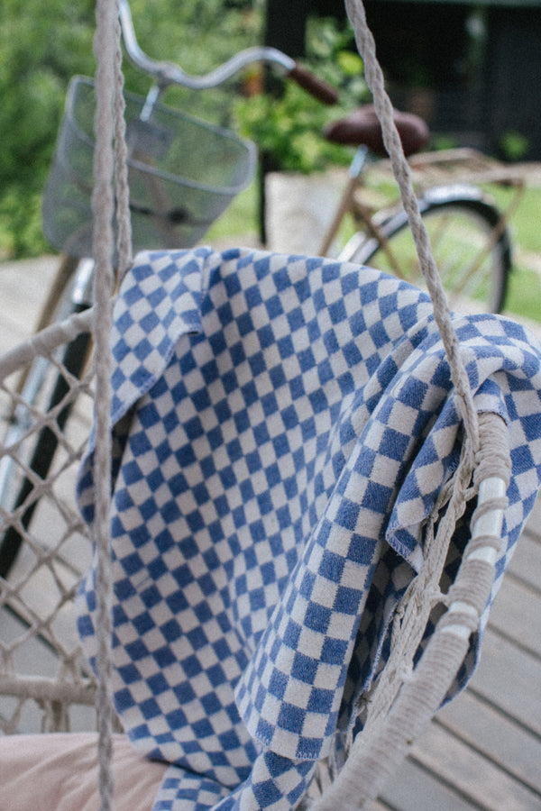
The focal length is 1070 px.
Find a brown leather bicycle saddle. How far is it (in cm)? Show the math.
Location: (372, 131)
Edge pixels: (325, 127), (429, 133)
Size in pixels = sqrt((429 - 325)**2 + (133 - 127)**2) = 104 px
Actual size ~ 22.2 cm
Depth = focal length * actual size / size in pixels = 1070 * 22.2 / 104 = 228.4 cm
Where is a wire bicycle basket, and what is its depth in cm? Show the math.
Location: (147, 173)
Edge pixels: (48, 178), (253, 169)
Size in pixels = sqrt((253 - 48)**2 + (178 - 169)**2) = 205 px
Actual size ~ 34.9 cm
Depth = focal length * actual size / size in pixels = 1070 * 34.9 / 205 = 182.2 cm
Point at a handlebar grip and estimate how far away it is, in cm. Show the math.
Location: (314, 85)
Edge pixels: (291, 69), (336, 101)
Size in pixels = sqrt((336 - 291)**2 + (101 - 69)**2) = 55 px
Actual size ~ 10.7 cm
Depth = focal length * actual size / size in pixels = 1070 * 10.7 / 55 = 208.2 cm
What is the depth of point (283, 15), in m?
3.182
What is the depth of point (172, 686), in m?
1.419
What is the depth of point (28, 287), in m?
2.866
